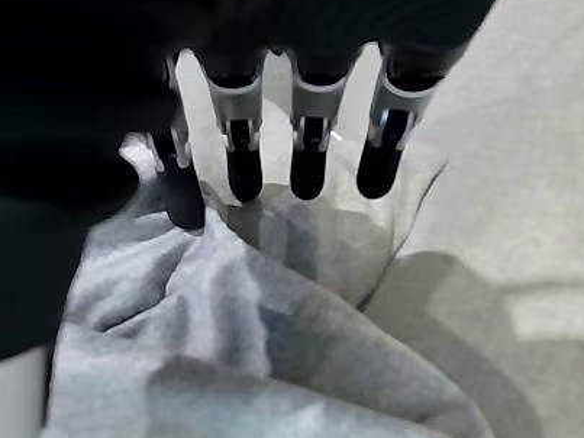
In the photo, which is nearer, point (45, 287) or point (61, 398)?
point (45, 287)

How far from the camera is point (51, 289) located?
0.187ft

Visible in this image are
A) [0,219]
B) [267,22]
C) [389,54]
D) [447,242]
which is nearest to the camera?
[0,219]

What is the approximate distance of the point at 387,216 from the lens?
0.22m

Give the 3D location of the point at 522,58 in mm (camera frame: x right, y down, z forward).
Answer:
(109, -75, 238)

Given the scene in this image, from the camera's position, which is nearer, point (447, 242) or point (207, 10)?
point (207, 10)

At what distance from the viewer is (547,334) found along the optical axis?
16.1cm

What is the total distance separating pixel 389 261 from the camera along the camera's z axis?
21.2cm

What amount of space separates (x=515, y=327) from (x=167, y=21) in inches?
6.28

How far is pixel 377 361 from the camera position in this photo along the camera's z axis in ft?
0.45

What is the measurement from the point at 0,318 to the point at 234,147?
115 millimetres

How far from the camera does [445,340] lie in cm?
17.7

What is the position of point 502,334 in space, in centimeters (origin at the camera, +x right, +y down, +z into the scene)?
(7.5, 4.2, 16.8)

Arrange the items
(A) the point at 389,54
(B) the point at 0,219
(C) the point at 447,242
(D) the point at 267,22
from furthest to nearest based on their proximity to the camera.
(C) the point at 447,242
(A) the point at 389,54
(D) the point at 267,22
(B) the point at 0,219

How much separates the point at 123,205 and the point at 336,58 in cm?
7.7

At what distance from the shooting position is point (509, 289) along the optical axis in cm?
17.7

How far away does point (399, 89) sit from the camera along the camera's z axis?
127 millimetres

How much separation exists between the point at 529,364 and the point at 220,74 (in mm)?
136

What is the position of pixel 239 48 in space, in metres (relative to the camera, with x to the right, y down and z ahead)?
(-0.010, -0.031, 0.087)

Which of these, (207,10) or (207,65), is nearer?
(207,10)

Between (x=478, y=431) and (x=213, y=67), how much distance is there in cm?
12.2

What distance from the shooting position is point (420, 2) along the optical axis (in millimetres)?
78

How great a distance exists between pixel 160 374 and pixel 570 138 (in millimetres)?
184
